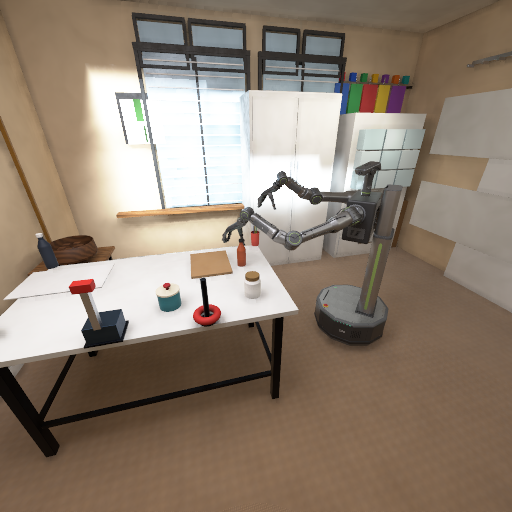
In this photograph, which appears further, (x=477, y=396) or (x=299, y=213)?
(x=299, y=213)

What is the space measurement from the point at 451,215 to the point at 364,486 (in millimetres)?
2858

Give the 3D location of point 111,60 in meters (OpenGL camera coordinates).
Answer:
(-1.425, 1.929, -2.402)

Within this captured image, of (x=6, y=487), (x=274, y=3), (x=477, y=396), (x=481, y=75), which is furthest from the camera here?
(x=481, y=75)

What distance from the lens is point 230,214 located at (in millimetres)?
3381

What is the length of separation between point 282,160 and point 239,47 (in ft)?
4.06

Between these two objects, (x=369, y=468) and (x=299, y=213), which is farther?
(x=299, y=213)

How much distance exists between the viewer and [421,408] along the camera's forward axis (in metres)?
1.55

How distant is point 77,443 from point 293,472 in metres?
1.22

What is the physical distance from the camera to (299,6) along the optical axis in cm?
236.2

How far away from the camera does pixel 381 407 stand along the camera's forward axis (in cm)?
156.1

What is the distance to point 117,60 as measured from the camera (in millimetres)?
2413

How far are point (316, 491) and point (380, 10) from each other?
3.95 meters

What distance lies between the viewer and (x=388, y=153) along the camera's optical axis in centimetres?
283.5

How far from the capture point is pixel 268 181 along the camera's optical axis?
2.73 m

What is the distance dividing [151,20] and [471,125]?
3370 mm

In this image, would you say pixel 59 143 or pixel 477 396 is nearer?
pixel 477 396

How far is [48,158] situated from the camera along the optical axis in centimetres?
254.4

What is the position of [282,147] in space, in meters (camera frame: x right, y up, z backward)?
(0.284, 1.162, -2.607)

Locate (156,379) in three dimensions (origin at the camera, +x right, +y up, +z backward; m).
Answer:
(-0.714, -0.886, -1.747)

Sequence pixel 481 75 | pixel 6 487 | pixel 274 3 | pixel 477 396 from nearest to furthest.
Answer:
pixel 6 487, pixel 477 396, pixel 274 3, pixel 481 75

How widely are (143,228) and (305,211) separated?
2.09 meters

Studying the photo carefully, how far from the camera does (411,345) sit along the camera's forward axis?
2.02 metres
